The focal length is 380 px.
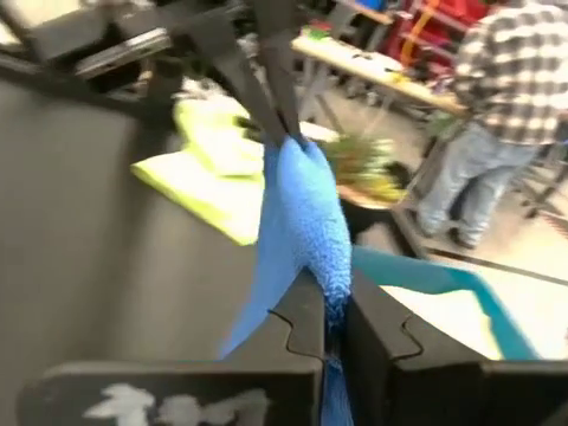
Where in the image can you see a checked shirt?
(507, 96)

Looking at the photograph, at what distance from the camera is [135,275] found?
0.330 metres

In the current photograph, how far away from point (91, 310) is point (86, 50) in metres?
0.183

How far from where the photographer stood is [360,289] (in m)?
0.087

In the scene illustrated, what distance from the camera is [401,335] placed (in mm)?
65

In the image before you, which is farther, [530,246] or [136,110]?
[530,246]

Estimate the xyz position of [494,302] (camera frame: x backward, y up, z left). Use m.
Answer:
(-0.392, -0.093, -0.218)

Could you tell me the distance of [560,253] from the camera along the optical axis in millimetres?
3200

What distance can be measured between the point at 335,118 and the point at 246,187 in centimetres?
314.6

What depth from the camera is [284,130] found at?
20.6 centimetres

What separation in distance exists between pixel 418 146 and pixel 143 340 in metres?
3.799

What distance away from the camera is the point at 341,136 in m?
0.506

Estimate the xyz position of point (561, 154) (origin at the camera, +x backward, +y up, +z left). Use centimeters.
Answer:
(-340.9, 53.1, -251.6)

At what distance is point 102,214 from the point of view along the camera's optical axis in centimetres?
37.2

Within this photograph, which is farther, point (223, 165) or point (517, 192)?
point (517, 192)

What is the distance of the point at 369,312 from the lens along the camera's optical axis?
0.075 m

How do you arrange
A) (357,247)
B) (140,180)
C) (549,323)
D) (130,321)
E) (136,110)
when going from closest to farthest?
1. (130,321)
2. (357,247)
3. (140,180)
4. (136,110)
5. (549,323)

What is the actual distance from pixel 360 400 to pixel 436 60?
2.936 metres
